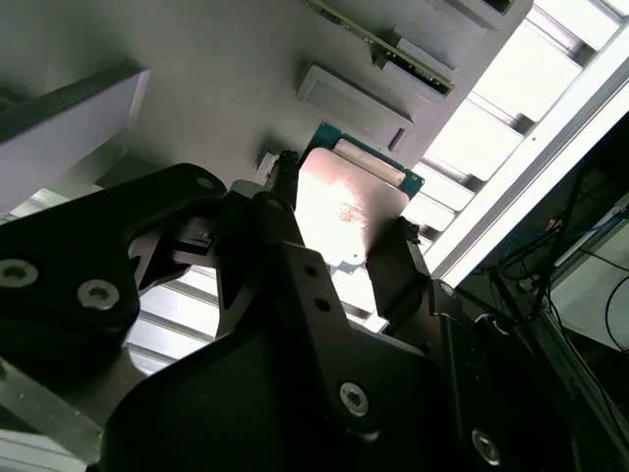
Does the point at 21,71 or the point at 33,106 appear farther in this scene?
the point at 21,71

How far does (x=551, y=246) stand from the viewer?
113.2cm

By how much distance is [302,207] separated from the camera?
14.3 centimetres

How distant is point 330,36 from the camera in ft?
0.587

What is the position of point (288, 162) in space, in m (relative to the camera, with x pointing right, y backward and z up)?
(-0.009, -0.139, 0.025)

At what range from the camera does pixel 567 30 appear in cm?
18.2

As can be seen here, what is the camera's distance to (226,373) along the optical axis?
0.215 feet

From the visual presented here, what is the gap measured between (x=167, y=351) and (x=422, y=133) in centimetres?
25.0

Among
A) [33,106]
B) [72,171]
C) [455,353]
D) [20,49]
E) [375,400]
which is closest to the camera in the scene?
[375,400]

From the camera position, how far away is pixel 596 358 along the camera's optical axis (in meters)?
1.497

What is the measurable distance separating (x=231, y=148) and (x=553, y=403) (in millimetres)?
178

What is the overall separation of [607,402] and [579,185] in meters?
0.574

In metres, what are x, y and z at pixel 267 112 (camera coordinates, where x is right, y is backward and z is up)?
(-0.023, -0.199, 0.062)

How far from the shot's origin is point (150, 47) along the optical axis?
0.599ft

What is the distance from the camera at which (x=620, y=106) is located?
0.658 ft

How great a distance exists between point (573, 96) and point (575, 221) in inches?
44.56

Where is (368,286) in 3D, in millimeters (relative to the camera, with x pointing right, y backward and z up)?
(38, -271, -36)

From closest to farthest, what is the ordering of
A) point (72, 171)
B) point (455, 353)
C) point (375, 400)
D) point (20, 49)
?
point (375, 400)
point (455, 353)
point (20, 49)
point (72, 171)

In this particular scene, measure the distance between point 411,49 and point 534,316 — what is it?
99.1cm

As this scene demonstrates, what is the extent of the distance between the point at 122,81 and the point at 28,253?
0.130 metres

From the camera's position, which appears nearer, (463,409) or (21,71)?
(463,409)

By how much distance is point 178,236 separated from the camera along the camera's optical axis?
10.2 cm
